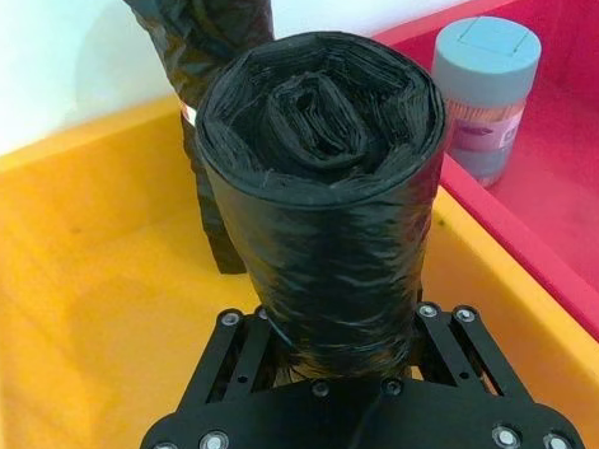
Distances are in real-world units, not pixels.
dist the spot at (27, 347) to the spot at (551, 303)	19 centimetres
Euclidean distance the spot at (112, 440) to the spot at (305, 350)	13 centimetres
the spot at (112, 440) minus the spot at (532, 342) depth	6 centimetres
the spot at (551, 303) distance from lens	16 centimetres
closer to camera (the spot at (305, 350) vs the spot at (263, 412))	the spot at (263, 412)
the spot at (27, 347) range from camera	20 centimetres
the spot at (243, 230) depth value	10 centimetres
